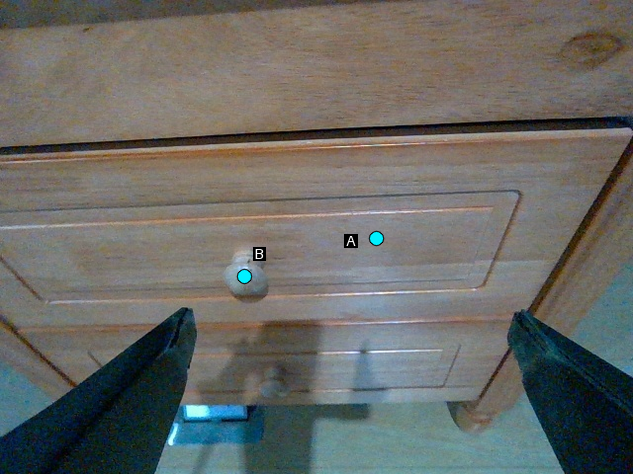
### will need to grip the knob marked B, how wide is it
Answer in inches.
1.0

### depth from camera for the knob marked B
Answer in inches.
9.4

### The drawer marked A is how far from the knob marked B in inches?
3.2

